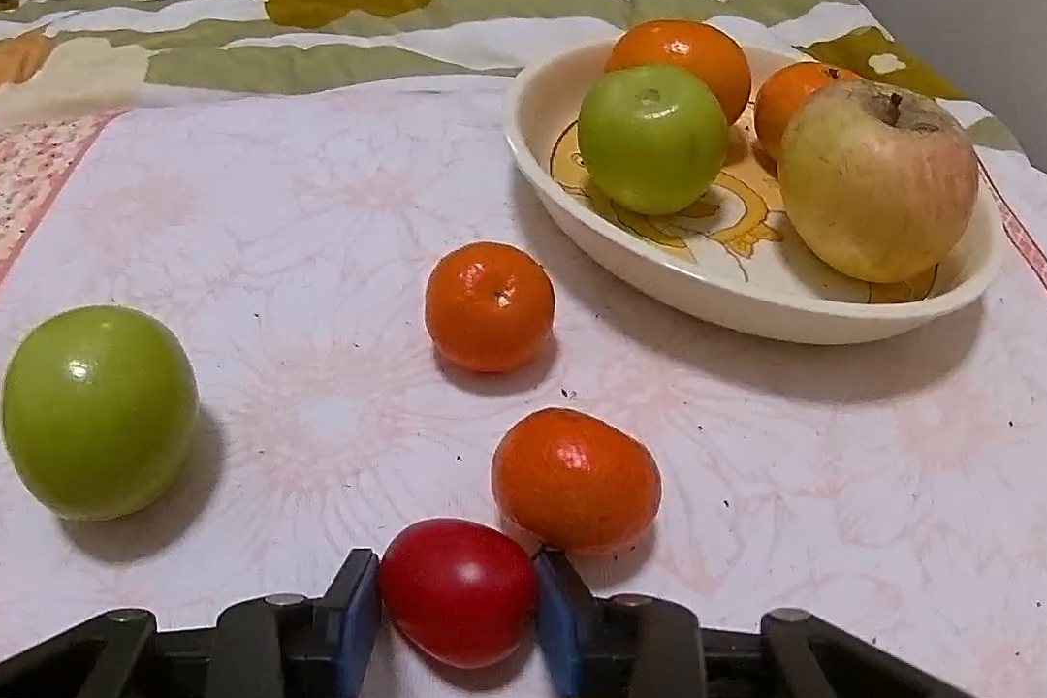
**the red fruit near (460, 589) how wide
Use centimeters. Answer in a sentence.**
For the red fruit near (460, 589), the width is 3.0 cm.

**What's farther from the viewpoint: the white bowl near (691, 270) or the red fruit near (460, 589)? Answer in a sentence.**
Looking at the white bowl near (691, 270) and the red fruit near (460, 589), the one further back is the white bowl.

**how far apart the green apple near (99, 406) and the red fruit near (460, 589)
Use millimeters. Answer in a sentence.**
Taking depth into account, the green apple near (99, 406) and the red fruit near (460, 589) are 95 mm apart.

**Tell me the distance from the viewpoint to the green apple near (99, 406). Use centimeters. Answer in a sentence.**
The green apple near (99, 406) appears at a camera distance of 15.6 cm.

